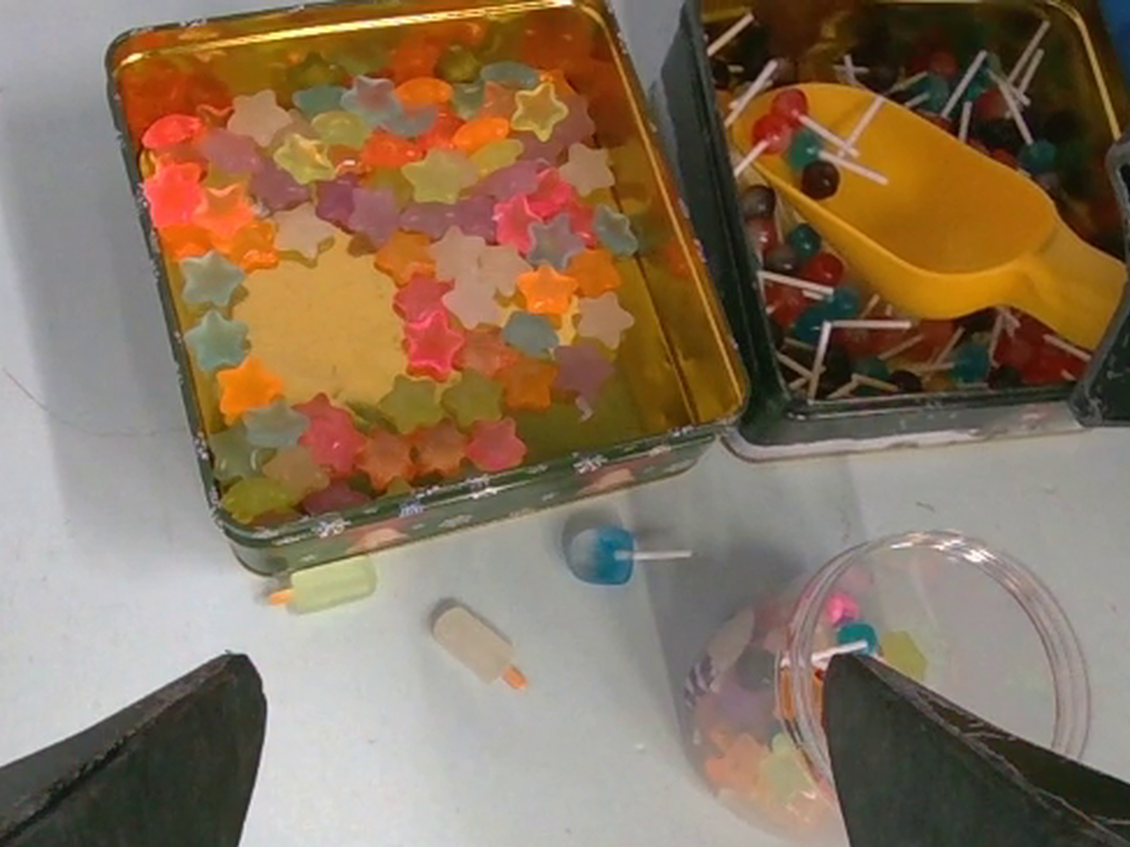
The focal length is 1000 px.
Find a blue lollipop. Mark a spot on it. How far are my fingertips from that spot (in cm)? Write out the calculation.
Where the fingertips would meet: at (531, 678), depth: about 14.9 cm
Blue lollipop: at (604, 555), depth: about 34.6 cm
Forward = object depth - fingertip depth = 34.6 - 14.9 = 19.7 cm
Right of the fingertips: about 2.2 cm
Down from the fingertips: about -1.9 cm
Distance = sqrt(forward^2 + right^2 + down^2) = sqrt(19.7^2 + 2.2^2 + (-1.9)^2) = 19.9 cm
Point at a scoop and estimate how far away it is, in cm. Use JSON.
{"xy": [954, 237], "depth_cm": 33.9}
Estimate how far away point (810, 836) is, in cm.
33.4
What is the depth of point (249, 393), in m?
0.333
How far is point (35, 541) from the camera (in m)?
0.319
